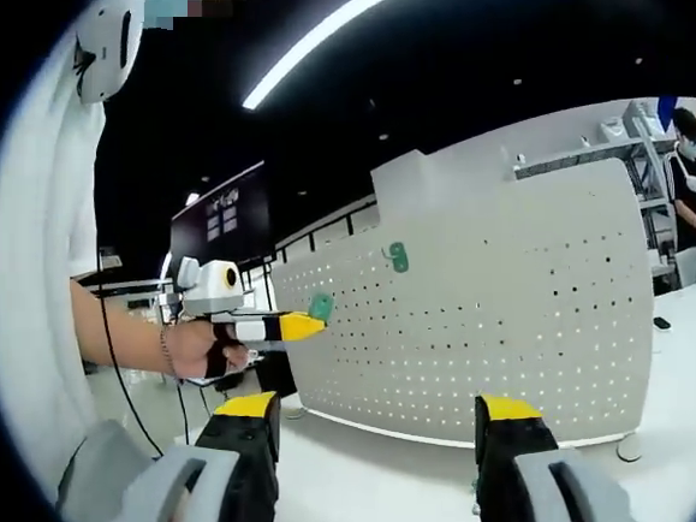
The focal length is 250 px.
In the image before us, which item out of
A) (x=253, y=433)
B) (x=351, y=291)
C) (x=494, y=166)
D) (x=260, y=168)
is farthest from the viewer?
(x=494, y=166)

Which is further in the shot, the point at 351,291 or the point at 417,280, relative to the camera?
the point at 351,291

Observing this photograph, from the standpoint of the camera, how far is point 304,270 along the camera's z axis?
0.528 m

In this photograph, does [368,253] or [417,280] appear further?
[368,253]

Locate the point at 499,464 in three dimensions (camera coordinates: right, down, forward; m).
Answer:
(0.041, 0.057, 0.044)

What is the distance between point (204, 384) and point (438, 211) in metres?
0.740

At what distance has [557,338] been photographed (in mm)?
217

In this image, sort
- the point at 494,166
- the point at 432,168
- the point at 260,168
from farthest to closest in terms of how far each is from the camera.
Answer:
the point at 432,168 > the point at 494,166 > the point at 260,168

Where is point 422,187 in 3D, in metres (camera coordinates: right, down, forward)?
(0.861, -0.883, 2.821)

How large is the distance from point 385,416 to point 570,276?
38.2 cm

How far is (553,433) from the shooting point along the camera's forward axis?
19.8 cm

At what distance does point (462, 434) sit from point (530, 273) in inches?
10.45

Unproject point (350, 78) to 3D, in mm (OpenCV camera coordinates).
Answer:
(-25, -1751, 1983)

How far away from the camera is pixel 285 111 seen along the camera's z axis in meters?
2.282

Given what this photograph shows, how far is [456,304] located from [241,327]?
267 millimetres

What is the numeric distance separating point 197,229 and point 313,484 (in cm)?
95.7

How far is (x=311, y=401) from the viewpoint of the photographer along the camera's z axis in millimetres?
547

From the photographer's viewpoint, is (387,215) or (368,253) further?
(387,215)

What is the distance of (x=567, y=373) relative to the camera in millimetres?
201

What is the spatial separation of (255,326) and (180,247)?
0.934 m

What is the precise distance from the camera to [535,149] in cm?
196.9

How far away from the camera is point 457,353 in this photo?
0.310 m

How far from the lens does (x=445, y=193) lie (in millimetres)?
2736
